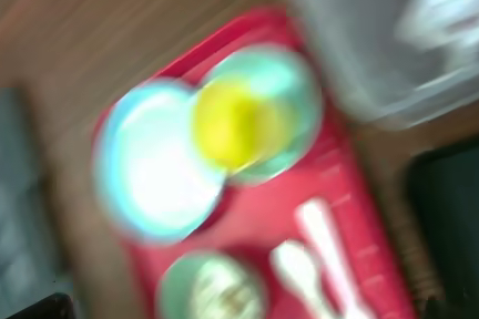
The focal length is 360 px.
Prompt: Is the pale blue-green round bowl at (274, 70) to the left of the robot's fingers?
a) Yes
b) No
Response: b

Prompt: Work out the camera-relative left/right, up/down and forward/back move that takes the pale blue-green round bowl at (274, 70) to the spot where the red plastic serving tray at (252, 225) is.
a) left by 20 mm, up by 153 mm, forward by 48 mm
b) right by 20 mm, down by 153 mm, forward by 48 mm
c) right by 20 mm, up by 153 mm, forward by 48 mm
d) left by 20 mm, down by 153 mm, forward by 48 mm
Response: d

